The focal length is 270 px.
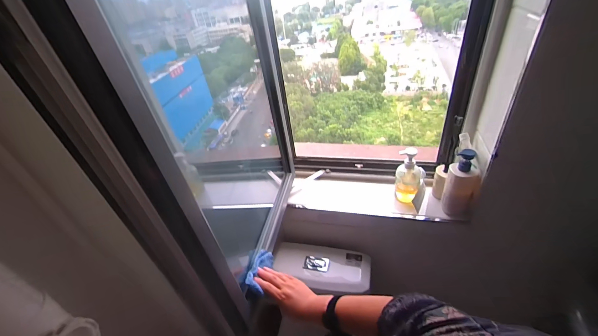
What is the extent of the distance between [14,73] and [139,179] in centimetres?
14.4

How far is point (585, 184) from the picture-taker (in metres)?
0.434

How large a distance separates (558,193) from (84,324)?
105.4cm

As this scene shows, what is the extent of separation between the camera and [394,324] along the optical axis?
0.407 m

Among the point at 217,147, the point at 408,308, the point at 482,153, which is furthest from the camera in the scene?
the point at 217,147

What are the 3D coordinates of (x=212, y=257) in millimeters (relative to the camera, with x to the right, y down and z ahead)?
(-139, 143, 424)

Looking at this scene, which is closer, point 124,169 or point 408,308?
point 124,169

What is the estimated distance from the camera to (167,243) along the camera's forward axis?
392 millimetres

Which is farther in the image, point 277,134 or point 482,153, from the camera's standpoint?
point 277,134

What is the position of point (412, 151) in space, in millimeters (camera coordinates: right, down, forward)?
(342, -51, 804)

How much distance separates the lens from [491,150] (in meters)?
0.662

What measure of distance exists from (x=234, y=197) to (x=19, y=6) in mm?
932

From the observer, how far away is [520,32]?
56.4cm

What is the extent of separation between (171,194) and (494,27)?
0.800m

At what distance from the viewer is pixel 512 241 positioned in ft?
2.420

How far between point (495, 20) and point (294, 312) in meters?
0.822

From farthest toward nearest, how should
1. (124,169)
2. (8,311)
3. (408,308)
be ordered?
(8,311), (408,308), (124,169)

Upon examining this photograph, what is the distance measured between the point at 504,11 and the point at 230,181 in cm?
99.4

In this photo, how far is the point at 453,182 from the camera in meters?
0.772

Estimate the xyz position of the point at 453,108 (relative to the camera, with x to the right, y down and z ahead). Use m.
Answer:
(0.480, -0.187, 0.826)

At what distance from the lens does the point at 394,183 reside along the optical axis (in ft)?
2.966

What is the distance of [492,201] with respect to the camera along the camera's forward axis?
2.395 feet

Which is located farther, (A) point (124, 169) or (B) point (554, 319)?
(B) point (554, 319)
